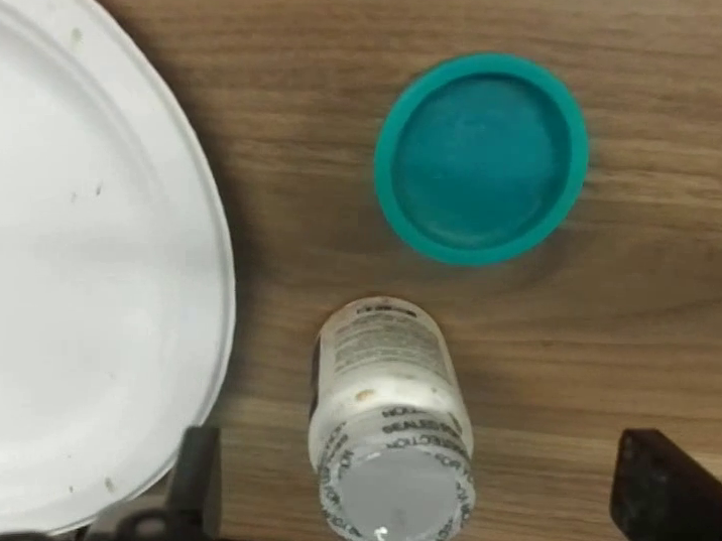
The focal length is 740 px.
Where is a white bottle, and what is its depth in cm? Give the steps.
Location: (391, 441)
Endpoints: (310, 430), (469, 424)
Size in pixels = √((469 - 310)² + (430 - 424)²) = 159 px
Physical size ≈ 4.3 cm
Depth = focal length × physical size / size in pixels = 740 × 4.3 / 159 = 20.0 cm
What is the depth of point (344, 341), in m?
0.23
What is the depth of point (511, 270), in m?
0.25
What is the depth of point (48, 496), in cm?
28.3
